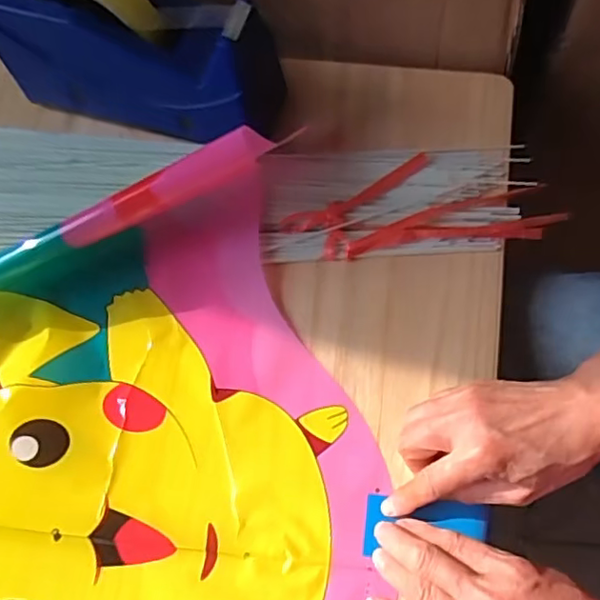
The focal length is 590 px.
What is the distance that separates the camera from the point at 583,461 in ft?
1.016

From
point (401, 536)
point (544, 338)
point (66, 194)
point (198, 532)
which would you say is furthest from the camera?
point (66, 194)

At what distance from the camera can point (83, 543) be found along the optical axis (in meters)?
0.379

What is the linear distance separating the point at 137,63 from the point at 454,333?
0.955 feet

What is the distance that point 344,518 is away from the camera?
0.371m

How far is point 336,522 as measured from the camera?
37.1 centimetres

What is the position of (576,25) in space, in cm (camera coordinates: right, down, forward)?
(22.2, -21.9, 47.4)

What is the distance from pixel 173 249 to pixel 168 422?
0.128 m

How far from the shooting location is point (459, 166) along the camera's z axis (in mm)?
456

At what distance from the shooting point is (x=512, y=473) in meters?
0.311

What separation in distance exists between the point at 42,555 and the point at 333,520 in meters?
0.187

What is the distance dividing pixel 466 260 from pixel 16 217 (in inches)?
13.59

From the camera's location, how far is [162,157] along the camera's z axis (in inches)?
19.23

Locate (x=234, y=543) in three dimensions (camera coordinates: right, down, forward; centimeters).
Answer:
(-4.2, 15.7, 37.2)

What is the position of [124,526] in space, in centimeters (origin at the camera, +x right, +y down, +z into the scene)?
(-11.3, 14.7, 38.3)

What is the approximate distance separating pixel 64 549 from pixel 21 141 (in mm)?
326

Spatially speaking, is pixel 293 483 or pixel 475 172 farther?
pixel 475 172

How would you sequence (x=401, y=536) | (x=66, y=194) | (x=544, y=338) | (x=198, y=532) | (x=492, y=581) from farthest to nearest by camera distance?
(x=66, y=194), (x=544, y=338), (x=198, y=532), (x=401, y=536), (x=492, y=581)

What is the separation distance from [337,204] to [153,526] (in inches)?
10.28

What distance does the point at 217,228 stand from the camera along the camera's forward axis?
0.454m

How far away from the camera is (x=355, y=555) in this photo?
0.360 meters

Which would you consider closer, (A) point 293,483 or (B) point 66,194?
(A) point 293,483

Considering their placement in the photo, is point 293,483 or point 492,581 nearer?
point 492,581
